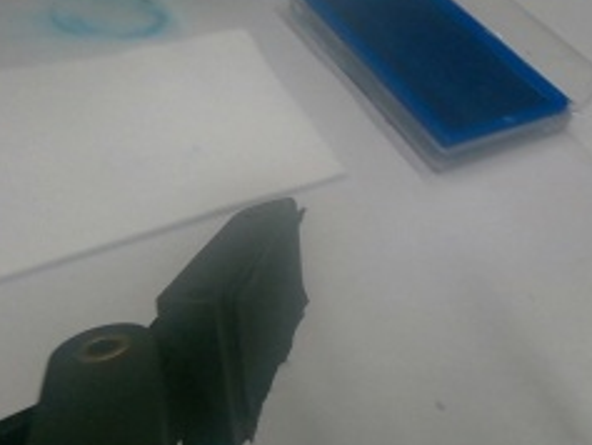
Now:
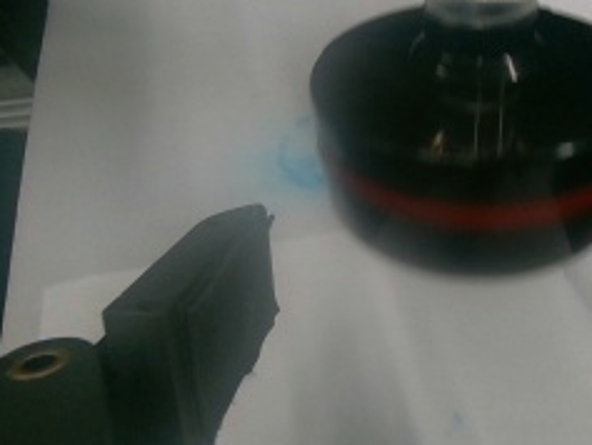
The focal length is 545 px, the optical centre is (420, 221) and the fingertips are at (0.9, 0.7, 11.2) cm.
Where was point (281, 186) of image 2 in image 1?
[56, 34]
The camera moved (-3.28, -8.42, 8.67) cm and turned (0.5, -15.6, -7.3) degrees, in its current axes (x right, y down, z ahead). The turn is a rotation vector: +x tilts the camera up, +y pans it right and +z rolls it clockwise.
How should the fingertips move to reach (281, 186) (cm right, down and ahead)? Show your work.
Same point in image 1: (56, 34)
Lens distortion: small
Corrected for the turn = (56, 34) rotated by (-0.5, 15.6, 7.3) degrees = (264, 31)
Shift in y = 31 - 186 = -155 px
Pixels from centre = 31 - 221 = -190 px
Depth = (focal length * move down - pixels from centre * move ahead) / shift = (545 * (-8.42) - (-190) * 8.67) / (-155) = (-4588.9 - (-1647.3)) / (-155) = -2941.6 / (-155) = 19.0 cm
Right of the camera = (x - centre x) * depth / focal length = (281 - 420) * 19.0 / 545 = -4.8 cm
Down from the camera = (y - centre y) * depth / focal length = (186 - 221) * 19.0 / 545 = -1.2 cm
From the fingertips = (right, down, depth) - fingertips = (-4.8, -1.2, 19.0) - (0.9, 0.7, 11.2) = (-5.7, -1.9, 7.8) cm
Would closing now pinch that exact spot? no
